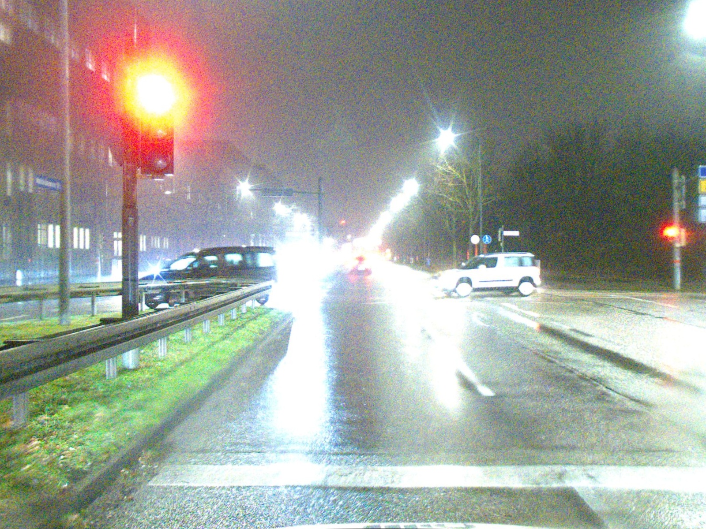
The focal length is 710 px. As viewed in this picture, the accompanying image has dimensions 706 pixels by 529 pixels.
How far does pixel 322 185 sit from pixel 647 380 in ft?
123

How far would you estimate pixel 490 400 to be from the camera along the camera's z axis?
7.93 metres

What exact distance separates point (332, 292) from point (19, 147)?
26.0 metres

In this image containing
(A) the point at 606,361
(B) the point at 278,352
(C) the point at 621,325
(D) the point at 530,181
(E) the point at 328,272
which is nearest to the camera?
(A) the point at 606,361

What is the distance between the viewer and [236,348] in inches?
426

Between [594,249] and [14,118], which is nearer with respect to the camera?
[14,118]

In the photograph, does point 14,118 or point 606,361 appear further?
point 14,118

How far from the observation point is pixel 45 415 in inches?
235

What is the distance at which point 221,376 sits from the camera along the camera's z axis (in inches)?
344

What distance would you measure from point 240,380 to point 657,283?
37.8 m

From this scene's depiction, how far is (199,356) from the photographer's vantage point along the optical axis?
958 centimetres

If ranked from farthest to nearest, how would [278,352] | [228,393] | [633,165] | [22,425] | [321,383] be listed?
[633,165]
[278,352]
[321,383]
[228,393]
[22,425]

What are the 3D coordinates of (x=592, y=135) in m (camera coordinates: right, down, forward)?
(23.29, -12.02, 68.37)

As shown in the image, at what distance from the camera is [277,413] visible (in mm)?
7324

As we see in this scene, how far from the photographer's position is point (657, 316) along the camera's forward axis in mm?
18419

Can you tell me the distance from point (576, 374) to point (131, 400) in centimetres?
588

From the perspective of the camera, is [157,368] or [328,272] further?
[328,272]

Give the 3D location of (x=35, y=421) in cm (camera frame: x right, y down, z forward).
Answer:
(-247, 116, 565)

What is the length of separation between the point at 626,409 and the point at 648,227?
51121 mm

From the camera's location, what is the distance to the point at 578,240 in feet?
203

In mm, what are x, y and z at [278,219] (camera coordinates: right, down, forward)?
(-4354, -2527, 42001)

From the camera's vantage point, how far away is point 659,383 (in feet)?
29.5

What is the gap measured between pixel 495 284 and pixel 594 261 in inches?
1093
